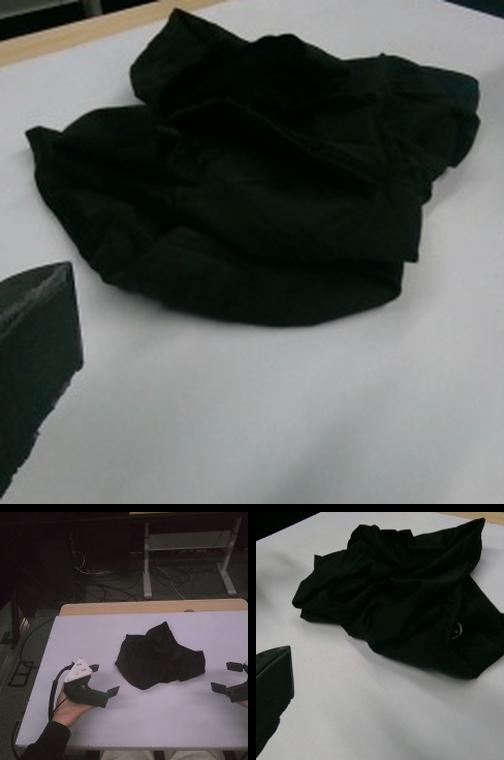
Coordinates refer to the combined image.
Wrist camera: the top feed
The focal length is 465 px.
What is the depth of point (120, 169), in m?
0.227
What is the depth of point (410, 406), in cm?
18.6
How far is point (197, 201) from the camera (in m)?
0.217
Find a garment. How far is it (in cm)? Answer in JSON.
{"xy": [261, 174], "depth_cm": 22.7}
